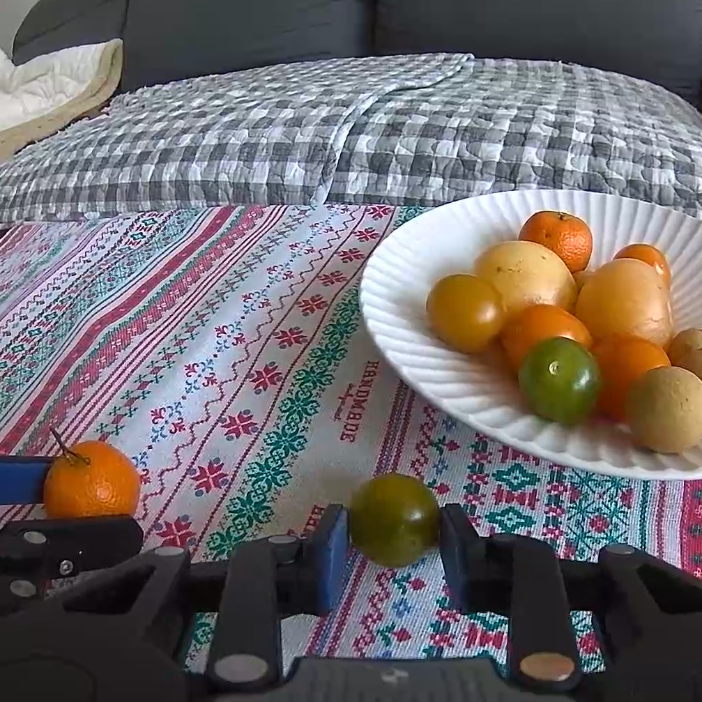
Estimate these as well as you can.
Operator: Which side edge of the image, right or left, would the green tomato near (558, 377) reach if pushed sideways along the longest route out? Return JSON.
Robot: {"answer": "left"}
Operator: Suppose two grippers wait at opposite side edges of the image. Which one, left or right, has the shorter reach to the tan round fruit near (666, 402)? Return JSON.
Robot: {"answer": "right"}
